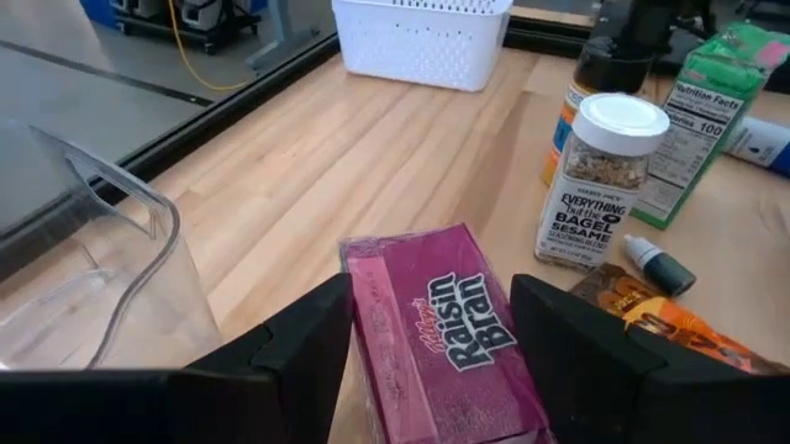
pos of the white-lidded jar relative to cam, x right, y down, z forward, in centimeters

11.2, -5.1, 20.0

